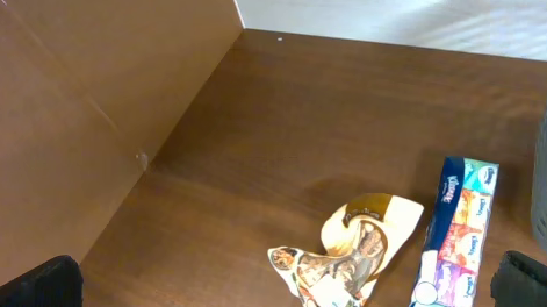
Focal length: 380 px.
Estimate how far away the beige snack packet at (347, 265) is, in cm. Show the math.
Physical size ≈ 19.9 cm
Edges: (300, 299), (421, 213)
Size in pixels = √((421 - 300)² + (299 - 213)²) = 148 px
Distance = focal length · physical size / size in pixels = 380 · 19.9 / 148 = 51.1 cm
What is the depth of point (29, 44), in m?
0.478
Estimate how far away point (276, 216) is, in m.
0.607
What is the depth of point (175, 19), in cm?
71.1
